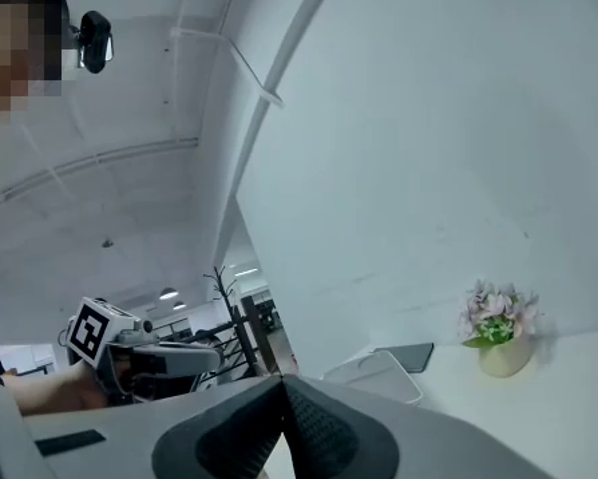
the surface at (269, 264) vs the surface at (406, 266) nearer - The surface at (406, 266)
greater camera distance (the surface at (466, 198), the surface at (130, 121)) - The surface at (130, 121)
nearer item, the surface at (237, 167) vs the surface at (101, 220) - The surface at (237, 167)
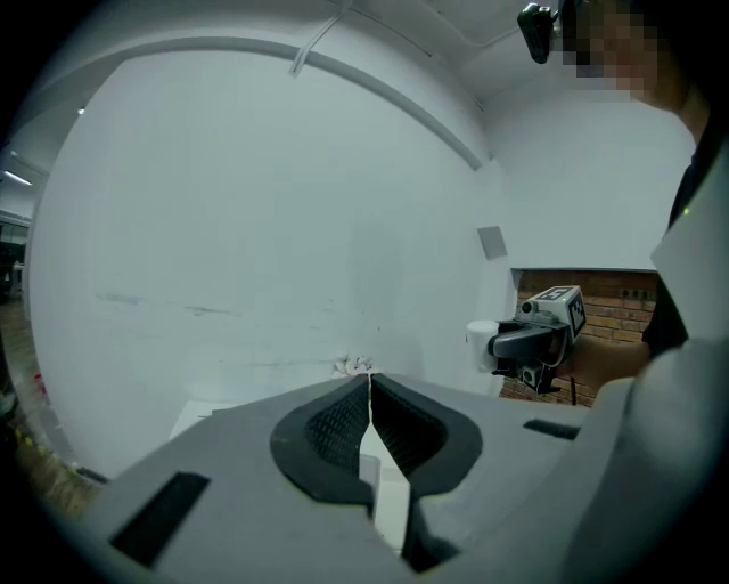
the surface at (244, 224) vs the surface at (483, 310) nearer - The surface at (244, 224)
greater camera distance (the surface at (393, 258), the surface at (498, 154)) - The surface at (498, 154)
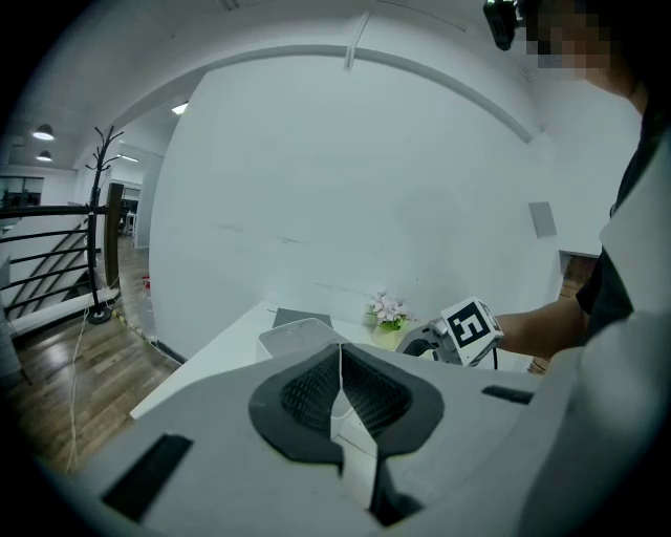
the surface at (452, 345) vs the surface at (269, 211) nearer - The surface at (452, 345)
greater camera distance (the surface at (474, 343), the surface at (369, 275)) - The surface at (369, 275)
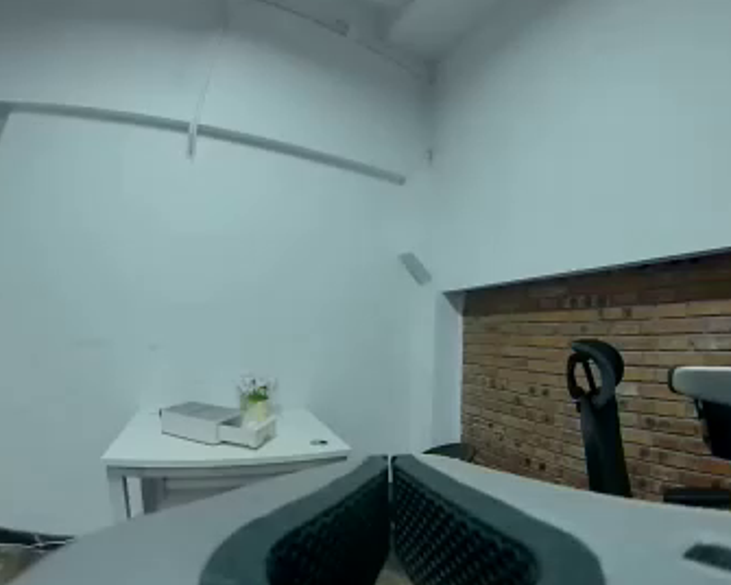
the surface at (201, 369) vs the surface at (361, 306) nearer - The surface at (201, 369)
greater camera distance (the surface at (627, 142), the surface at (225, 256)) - The surface at (225, 256)
